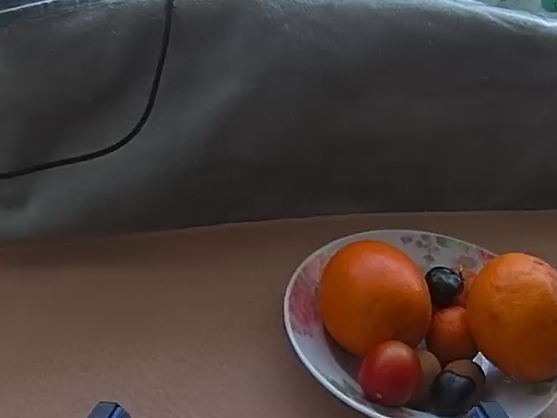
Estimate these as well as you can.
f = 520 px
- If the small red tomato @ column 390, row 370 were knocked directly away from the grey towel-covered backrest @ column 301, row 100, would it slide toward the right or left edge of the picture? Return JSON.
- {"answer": "right"}
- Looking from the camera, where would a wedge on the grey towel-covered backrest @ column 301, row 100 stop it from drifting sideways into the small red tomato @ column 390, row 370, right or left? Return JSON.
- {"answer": "right"}
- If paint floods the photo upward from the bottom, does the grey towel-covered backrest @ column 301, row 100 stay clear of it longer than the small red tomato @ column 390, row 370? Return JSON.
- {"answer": "yes"}
